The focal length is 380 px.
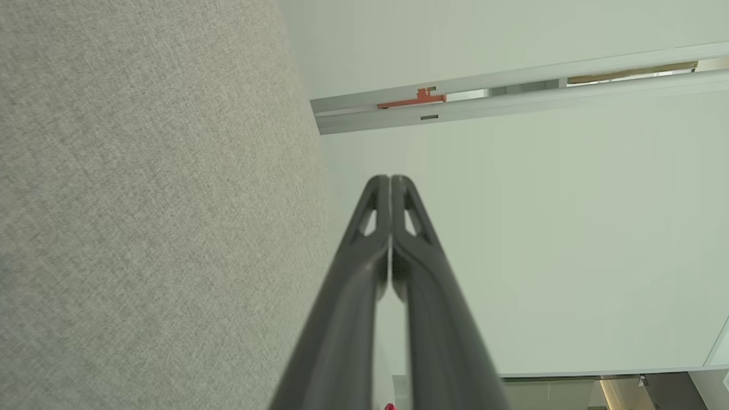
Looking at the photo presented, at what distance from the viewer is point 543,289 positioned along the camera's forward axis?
37.86 inches

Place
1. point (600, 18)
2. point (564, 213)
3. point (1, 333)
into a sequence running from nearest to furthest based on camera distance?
1. point (1, 333)
2. point (600, 18)
3. point (564, 213)

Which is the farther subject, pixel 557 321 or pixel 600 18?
pixel 557 321

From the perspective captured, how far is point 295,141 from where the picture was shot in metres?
0.36

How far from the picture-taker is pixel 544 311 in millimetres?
1006

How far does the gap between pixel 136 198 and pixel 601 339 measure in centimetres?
119.7

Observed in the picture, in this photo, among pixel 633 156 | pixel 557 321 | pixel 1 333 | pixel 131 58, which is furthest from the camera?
pixel 557 321

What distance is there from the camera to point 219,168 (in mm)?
241

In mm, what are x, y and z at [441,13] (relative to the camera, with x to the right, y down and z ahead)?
(135, -334, 621)

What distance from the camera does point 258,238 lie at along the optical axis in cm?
28.3

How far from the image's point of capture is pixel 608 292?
3.072 ft

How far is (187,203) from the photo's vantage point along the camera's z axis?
0.700ft

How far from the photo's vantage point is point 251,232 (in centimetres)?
27.5

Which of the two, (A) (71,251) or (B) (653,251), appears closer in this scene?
(A) (71,251)

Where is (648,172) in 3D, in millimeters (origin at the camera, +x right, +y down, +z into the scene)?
(576, -65, 728)

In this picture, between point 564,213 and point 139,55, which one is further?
point 564,213

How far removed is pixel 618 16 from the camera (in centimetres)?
57.7

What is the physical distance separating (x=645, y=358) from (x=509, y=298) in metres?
0.46

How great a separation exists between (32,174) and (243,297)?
14.9cm

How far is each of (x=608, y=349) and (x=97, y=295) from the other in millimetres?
1245

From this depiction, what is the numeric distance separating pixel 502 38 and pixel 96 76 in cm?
63.9

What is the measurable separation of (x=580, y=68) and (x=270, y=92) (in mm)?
586

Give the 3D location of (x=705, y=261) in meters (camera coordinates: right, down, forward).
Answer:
(0.789, 0.134, 0.835)
